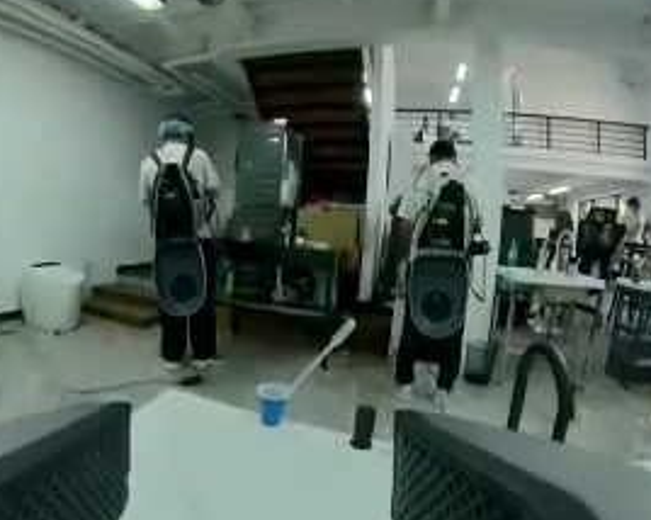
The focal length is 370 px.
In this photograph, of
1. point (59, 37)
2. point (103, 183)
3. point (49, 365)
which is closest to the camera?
point (49, 365)

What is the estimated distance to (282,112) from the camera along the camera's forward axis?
3.863m

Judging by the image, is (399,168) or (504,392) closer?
(504,392)

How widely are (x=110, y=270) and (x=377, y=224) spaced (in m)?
2.806

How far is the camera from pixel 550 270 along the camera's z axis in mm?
2695

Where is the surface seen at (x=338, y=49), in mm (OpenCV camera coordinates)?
(176, -1987, 3186)

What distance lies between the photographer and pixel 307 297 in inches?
130.28

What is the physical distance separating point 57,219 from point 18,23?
174.9 cm

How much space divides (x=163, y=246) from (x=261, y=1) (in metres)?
2.176

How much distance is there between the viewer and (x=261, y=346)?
279.5 cm

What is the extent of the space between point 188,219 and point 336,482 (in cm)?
169.0

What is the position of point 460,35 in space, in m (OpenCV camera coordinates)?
(1.122, -1.744, 2.582)

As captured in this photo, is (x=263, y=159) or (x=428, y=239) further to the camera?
(x=263, y=159)

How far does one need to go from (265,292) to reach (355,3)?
2.516 metres

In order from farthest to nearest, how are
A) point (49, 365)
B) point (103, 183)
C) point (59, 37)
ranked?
point (103, 183), point (59, 37), point (49, 365)

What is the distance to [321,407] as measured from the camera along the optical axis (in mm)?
2024

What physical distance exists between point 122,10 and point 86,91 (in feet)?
2.956

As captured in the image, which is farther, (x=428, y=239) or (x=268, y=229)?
(x=268, y=229)

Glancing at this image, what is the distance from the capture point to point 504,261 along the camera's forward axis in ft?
9.252

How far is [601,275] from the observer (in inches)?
122.10

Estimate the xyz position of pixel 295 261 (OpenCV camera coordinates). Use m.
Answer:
(-0.214, 0.010, 2.620)

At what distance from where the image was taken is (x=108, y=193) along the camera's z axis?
10.992ft

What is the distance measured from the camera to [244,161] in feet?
10.705
